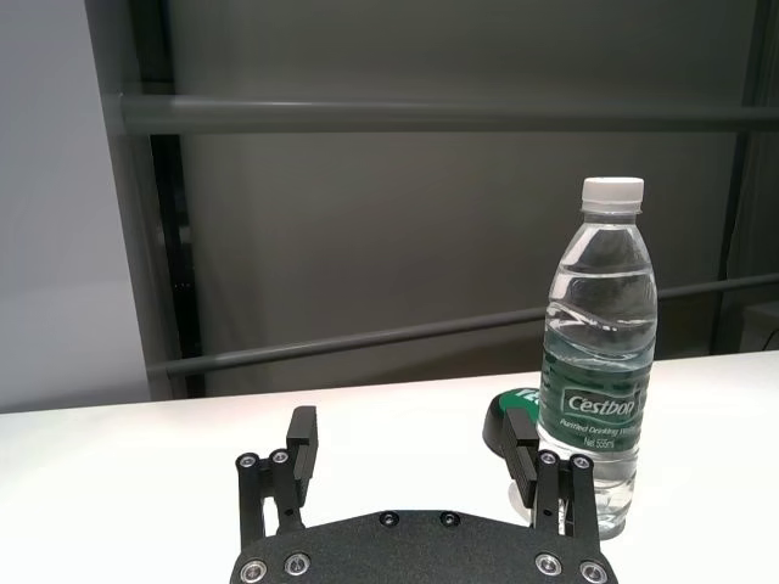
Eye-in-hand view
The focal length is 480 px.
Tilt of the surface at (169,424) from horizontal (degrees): 0°
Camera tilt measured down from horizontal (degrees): 16°
